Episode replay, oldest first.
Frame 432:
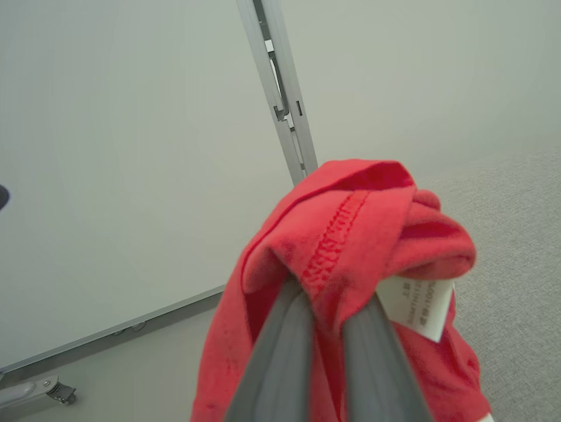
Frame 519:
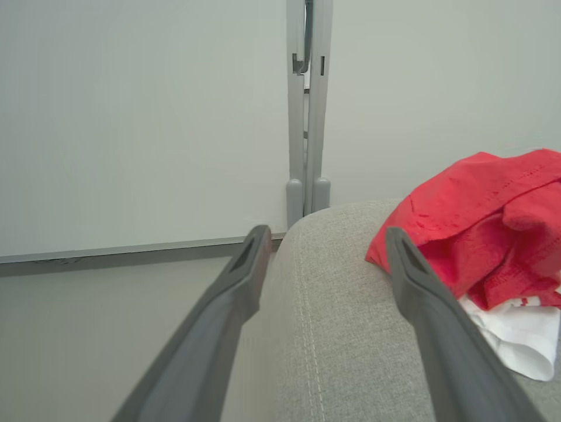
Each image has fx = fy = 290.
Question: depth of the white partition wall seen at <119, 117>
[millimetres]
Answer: That's 581 millimetres.

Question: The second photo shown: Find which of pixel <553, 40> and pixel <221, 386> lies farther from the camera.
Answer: Pixel <553, 40> is the more distant one.

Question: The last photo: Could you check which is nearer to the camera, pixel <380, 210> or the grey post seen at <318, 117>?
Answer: Pixel <380, 210>, I think.

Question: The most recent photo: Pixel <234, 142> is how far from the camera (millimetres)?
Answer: Estimated at 627 millimetres.

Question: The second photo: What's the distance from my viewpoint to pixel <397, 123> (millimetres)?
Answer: Estimated at 631 millimetres.

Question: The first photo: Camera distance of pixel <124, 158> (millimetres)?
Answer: Roughly 679 millimetres from the viewpoint.

